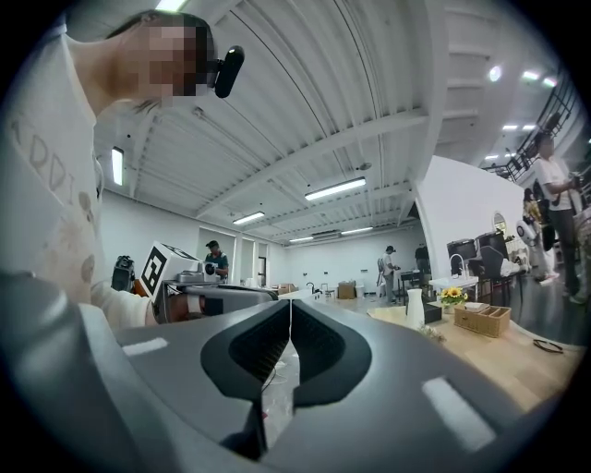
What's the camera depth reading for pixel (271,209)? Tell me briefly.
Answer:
It's roughly 3.99 m from the lens.
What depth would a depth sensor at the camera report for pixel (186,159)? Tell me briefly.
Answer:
Depth: 1.90 m.
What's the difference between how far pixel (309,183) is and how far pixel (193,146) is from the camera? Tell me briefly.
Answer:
Just about 1.18 m.
